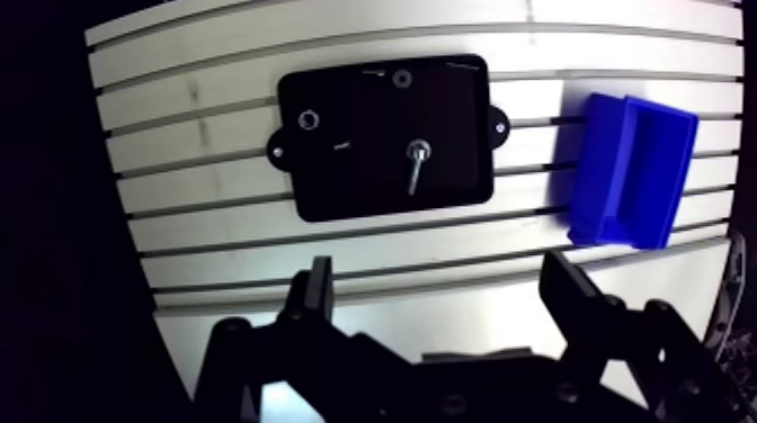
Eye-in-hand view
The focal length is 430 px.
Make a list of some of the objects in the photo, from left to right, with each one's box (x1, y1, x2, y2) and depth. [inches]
1. black tray: [268, 55, 509, 222]; 16.4 in
2. silver metal bolt: [407, 140, 431, 196]; 16.3 in
3. blue plastic bin: [569, 94, 698, 249]; 16.7 in

